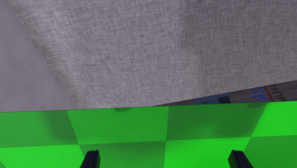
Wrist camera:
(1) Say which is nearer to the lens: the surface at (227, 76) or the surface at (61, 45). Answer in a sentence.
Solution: In the depth comparison of the surface at (227, 76) and the surface at (61, 45), the closer one is the surface at (61, 45).
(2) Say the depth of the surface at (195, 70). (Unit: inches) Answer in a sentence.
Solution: Seen from the camera, the surface at (195, 70) lies at a depth of 39.1 inches.
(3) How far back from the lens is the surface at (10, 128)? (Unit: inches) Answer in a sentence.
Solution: The camera is separated from the surface at (10, 128) by 5.5 inches.
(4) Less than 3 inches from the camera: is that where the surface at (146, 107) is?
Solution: Nope
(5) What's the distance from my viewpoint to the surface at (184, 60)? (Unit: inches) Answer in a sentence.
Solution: Along the camera's viewing axis, the surface at (184, 60) is 37.6 inches out.
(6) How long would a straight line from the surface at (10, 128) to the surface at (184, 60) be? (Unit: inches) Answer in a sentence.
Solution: The actual distance between the surface at (10, 128) and the surface at (184, 60) is close to 33.7 inches.
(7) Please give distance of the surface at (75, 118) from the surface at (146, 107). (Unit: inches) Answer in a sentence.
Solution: The straight-line distance between the surface at (75, 118) and the surface at (146, 107) is 1.7 inches.
